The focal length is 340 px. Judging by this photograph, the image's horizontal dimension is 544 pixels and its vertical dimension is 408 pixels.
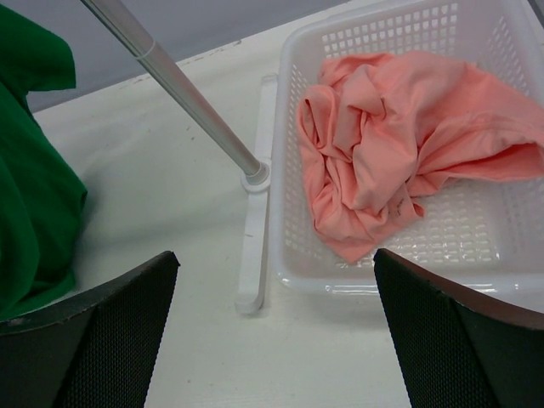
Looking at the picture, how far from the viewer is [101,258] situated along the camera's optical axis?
53.5cm

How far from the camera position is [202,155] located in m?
0.546

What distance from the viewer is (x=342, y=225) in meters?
0.365

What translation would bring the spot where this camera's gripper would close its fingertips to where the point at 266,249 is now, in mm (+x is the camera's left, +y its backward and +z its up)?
(15, -288, -34)

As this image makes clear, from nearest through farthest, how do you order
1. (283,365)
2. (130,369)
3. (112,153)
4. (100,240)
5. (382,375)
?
1. (130,369)
2. (382,375)
3. (283,365)
4. (100,240)
5. (112,153)

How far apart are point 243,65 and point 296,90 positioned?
0.745 feet

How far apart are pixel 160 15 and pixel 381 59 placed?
0.432m

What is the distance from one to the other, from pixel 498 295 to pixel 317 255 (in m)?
0.183

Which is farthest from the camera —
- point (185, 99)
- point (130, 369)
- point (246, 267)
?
point (246, 267)

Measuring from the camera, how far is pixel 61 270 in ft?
1.706

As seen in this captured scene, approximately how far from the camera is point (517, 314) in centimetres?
7.4

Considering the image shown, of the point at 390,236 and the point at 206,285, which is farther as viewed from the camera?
the point at 206,285

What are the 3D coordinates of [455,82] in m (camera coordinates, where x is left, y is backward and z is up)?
(-0.175, -0.329, 0.126)

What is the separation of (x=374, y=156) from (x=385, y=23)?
19.9 cm

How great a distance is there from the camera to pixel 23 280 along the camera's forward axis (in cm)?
42.3

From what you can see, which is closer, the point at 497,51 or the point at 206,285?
the point at 497,51

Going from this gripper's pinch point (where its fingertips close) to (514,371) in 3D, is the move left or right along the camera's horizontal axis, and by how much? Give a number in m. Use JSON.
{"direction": "right", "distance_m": 0.046}

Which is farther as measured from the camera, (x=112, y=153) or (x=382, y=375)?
(x=112, y=153)

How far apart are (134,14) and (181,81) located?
0.415 metres

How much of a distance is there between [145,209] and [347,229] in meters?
0.341

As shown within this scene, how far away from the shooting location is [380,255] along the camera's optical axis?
0.143 metres

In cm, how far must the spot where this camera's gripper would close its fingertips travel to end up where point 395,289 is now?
5.3

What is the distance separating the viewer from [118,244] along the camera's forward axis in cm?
53.5

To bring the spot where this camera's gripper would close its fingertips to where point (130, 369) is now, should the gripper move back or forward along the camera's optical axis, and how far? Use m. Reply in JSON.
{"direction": "back", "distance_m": 0.048}

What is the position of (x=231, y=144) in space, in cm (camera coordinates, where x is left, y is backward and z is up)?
(5.5, -39.0, 7.5)

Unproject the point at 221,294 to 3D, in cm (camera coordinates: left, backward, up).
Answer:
(7.6, -44.1, -11.2)

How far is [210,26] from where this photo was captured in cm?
62.3
